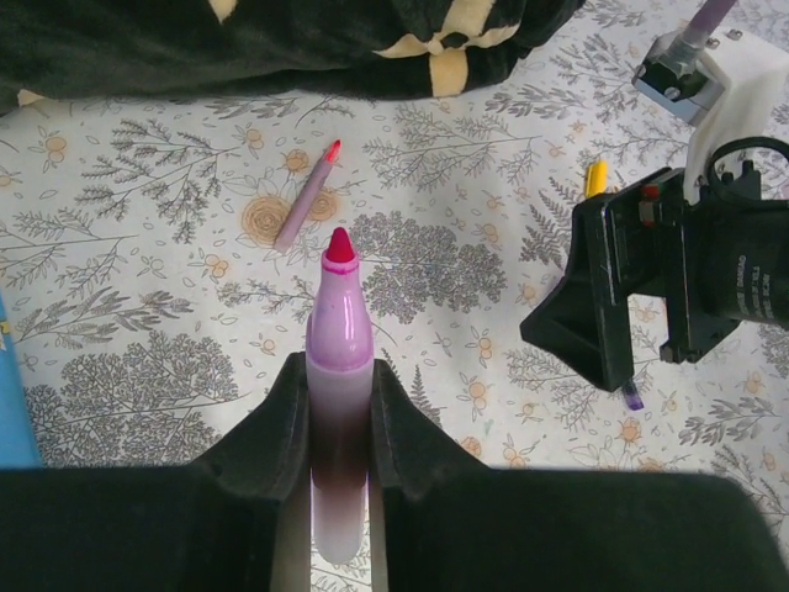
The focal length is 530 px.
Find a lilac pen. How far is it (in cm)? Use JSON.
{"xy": [313, 185], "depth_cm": 40.0}
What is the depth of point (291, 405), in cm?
10.7
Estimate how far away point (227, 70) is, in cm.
35.6
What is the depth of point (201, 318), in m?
0.36
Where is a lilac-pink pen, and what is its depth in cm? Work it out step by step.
Pixel: (338, 348)
Opposite edges: (310, 395), (369, 395)
Size in pixels = 369 - 310 = 59 px
Physical size ≈ 1.3 cm
Distance = focal length × physical size / size in pixels = 530 × 1.3 / 59 = 11.7 cm
